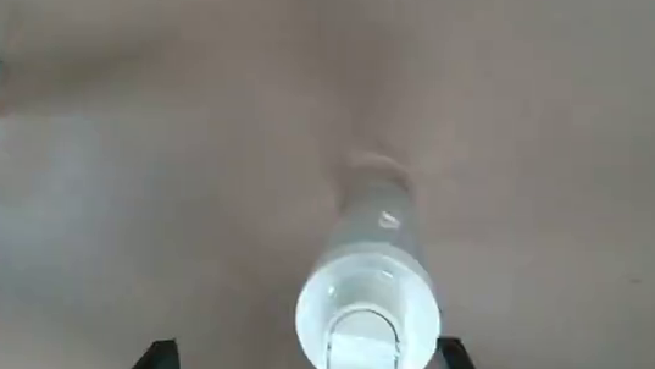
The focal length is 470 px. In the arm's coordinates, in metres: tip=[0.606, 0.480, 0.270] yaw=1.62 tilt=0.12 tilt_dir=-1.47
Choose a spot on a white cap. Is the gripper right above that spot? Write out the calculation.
White cap: at (368, 337)
Spot straight below the gripper: (321, 322)
Error right in the picture ≈ 0.018 m
Error up in the picture ≈ -0.002 m
Picture right, in the arm's axes = (cos(yaw), sin(yaw)) = (cos(1.62), sin(1.62)) = (-0.049, 0.999)
Picture up, in the arm's axes = (-sin(yaw), cos(yaw)) = (-0.999, -0.049)
Move = error right × picture right + error up × picture up = 0.018 × (-0.049, 0.999) + (-0.002) × (-0.999, -0.049) = (0.001, 0.018) m
New position = tip + move = (0.606, 0.480) + (0.001, 0.018) = (0.607, 0.498) m
Length of the move = √(0.001² + 0.018²) = 0.018 m
Lined up (within 0.02 m)? 0.018 < 0.02, so yes
